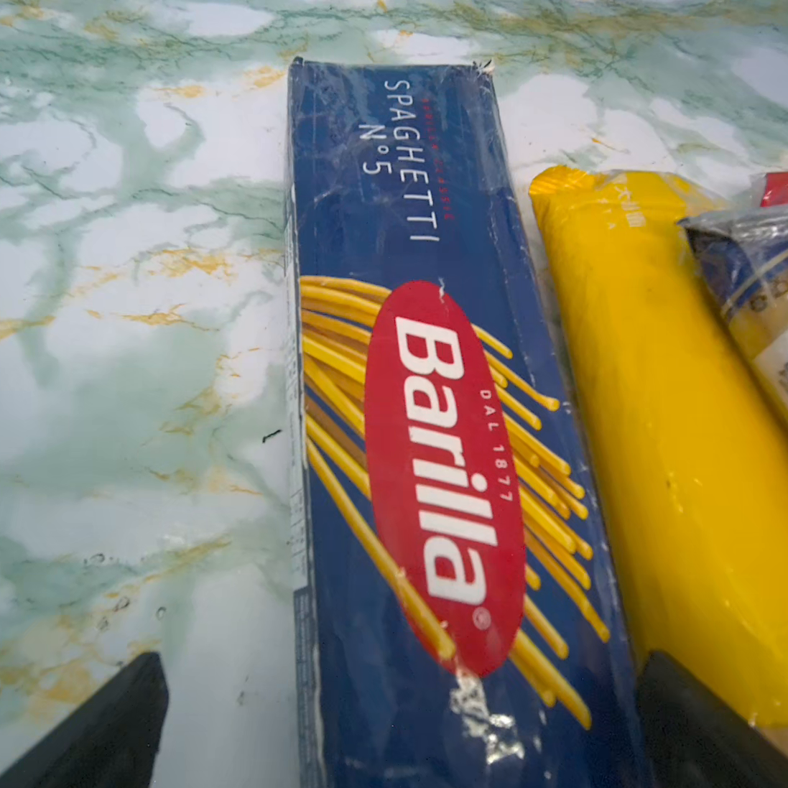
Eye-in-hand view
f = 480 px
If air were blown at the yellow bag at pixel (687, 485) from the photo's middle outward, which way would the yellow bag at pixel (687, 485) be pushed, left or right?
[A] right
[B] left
[A]
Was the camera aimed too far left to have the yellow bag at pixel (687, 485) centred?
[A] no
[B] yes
[B]
